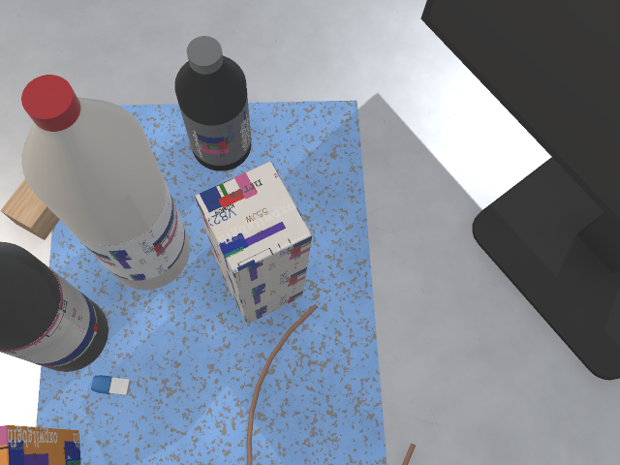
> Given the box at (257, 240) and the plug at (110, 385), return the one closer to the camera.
box
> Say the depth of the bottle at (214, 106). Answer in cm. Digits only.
58.1
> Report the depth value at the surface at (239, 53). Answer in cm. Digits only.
75.6
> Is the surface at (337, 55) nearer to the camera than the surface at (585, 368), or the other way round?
surface at (585, 368)
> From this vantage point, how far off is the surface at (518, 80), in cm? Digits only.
60.4
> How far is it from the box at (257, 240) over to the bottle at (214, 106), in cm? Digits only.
17.4
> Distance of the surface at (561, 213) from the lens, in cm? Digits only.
69.9
